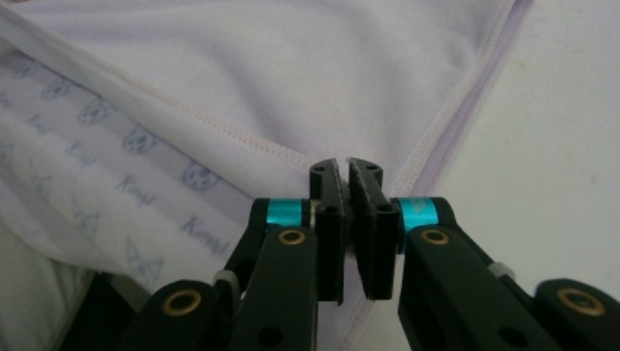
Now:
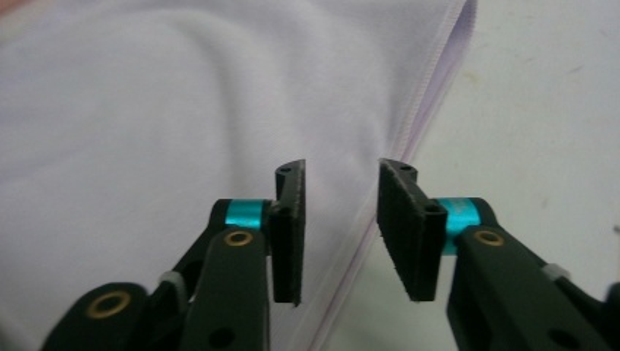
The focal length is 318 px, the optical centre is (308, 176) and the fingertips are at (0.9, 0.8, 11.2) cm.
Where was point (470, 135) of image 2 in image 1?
[520, 116]
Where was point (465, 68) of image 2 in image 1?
[516, 55]
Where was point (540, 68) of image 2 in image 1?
[590, 58]
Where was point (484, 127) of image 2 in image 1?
[534, 110]
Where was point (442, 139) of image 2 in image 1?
[493, 119]
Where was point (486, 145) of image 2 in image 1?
[535, 126]
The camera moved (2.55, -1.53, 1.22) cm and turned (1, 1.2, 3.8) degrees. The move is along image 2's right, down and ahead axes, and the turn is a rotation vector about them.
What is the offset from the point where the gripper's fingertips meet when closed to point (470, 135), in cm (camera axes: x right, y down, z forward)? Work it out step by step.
Same point in image 1: (520, 116)
Lens distortion: small
Corrected for the turn = (520, 116) rotated by (-1, -1.2, -3.8) degrees = (506, 109)
Parallax in x = 506 − 470 = 36 px
Pixels from centre = 506 − 308 = 198 px
Depth = (focal length × move right − pixels from centre × move ahead) ÷ parallax = (318 × 2.55 − 198 × 1.22) ÷ 36 = (810.9 − 241.56) ÷ 36 = 569.34 ÷ 36 = 15.8 cm
Right of the camera = (x − centre x) × depth ÷ focal length = (470 − 308) × 15.8 ÷ 318 = 8.0 cm
Down from the camera = (y − centre y) × depth ÷ focal length = (135 − 176) × 15.8 ÷ 318 = -2.0 cm
Offset = (right, down, depth) − fingertips = (8.0, -2.0, 15.8) − (0.9, 0.8, 11.2) = (7.1, -2.8, 4.6) cm
Between the fingers? no
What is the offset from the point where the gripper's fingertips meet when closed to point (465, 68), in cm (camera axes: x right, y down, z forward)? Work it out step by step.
Same point in image 1: (516, 55)
Lens distortion: small
Corrected for the turn = (516, 55) rotated by (-1, -1.2, -3.8) degrees = (497, 50)
Parallax in x = 497 − 465 = 32 px
Pixels from centre = 497 − 308 = 189 px
Depth = (focal length × move right − pixels from centre × move ahead) ÷ parallax = (318 × 2.55 − 189 × 1.22) ÷ 32 = (810.9 − 230.58) ÷ 32 = 580.32 ÷ 32 = 18.1 cm
Right of the camera = (x − centre x) × depth ÷ focal length = (465 − 308) × 18.1 ÷ 318 = 8.9 cm
Down from the camera = (y − centre y) × depth ÷ focal length = (68 − 176) × 18.1 ÷ 318 = -6.1 cm
Offset = (right, down, depth) − fingertips = (8.9, -6.1, 18.1) − (0.9, 0.8, 11.2) = (8.0, -6.9, 6.9) cm
Between the fingers? no
